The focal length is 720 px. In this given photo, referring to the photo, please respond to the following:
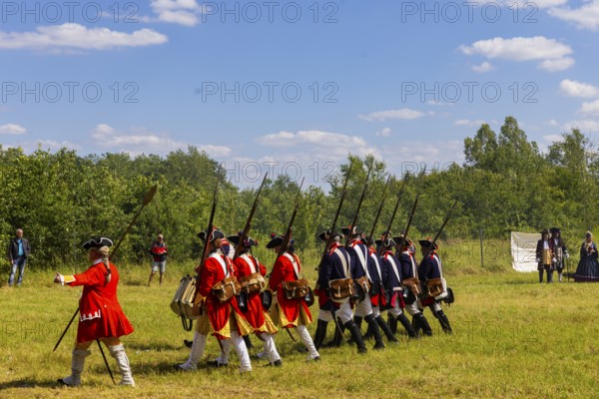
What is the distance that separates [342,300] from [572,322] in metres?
5.63

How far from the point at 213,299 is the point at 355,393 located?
2240mm

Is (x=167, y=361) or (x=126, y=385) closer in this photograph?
(x=126, y=385)

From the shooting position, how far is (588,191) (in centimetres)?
4719

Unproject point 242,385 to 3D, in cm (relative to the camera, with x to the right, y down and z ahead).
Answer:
(-70, 228, 884)

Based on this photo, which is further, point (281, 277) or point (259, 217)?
point (259, 217)

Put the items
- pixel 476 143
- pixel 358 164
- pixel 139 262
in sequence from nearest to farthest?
1. pixel 139 262
2. pixel 358 164
3. pixel 476 143

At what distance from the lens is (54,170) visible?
24.1 m

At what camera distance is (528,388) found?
8445 millimetres

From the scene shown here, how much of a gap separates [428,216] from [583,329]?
2608 cm

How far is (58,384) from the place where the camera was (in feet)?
28.8

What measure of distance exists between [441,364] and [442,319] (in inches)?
111

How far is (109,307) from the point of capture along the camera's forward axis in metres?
8.52

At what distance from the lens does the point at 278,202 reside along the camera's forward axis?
53.2m

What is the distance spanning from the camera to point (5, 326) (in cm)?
1341

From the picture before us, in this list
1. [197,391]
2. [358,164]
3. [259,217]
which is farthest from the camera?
[259,217]

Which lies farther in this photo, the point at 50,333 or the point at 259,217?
the point at 259,217

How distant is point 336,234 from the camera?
11.0 meters

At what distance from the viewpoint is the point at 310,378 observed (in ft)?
29.7

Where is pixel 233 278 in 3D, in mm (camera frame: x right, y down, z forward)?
(-872, 1042, 9477)

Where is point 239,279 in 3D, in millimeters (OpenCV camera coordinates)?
(-834, 1110, 9969)

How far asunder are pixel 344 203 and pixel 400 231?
3.40 m

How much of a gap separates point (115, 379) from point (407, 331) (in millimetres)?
5158
